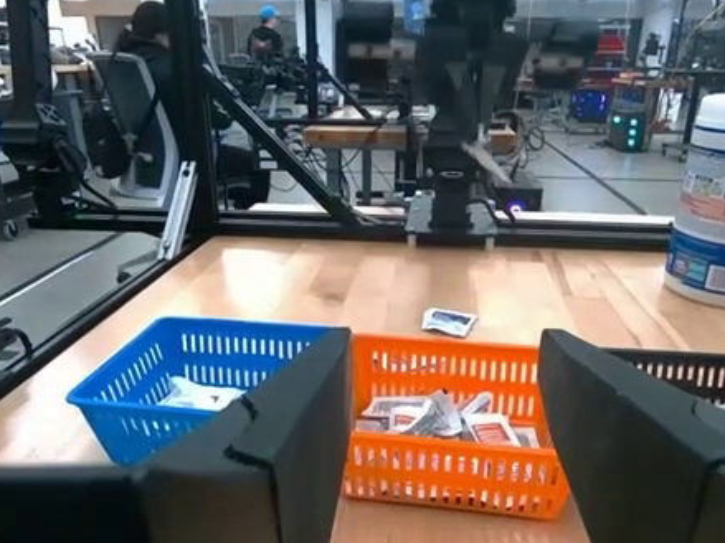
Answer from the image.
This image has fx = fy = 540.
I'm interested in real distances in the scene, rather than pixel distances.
The estimated distance from the spot at (40,314) to the spot at (23,139) is 0.37 m.
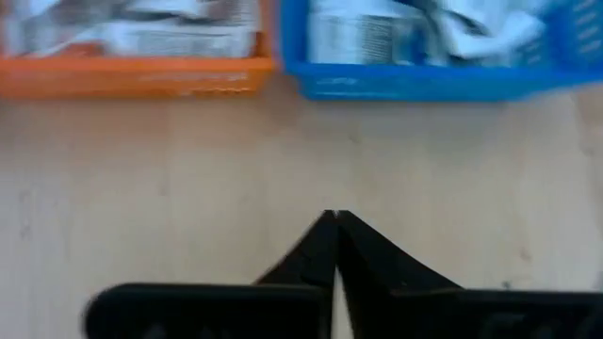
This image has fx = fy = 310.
The estimated distance from the spot at (230,83) to the spot at (456,116) is 0.12 m.
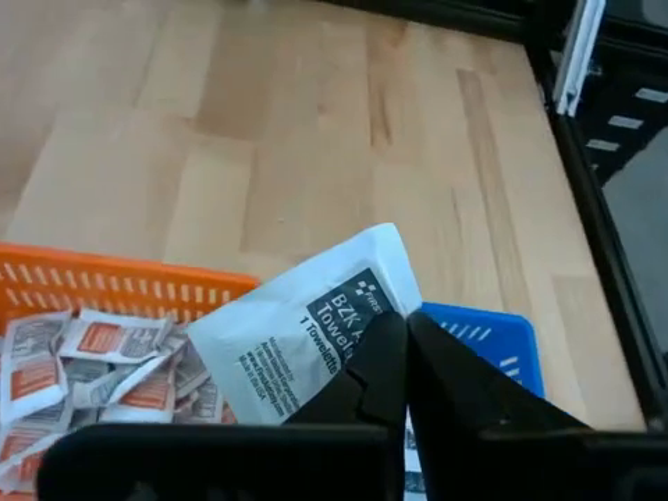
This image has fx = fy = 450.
The estimated distance from the spot at (194,81) to the spot at (599,274) is 0.36 m.
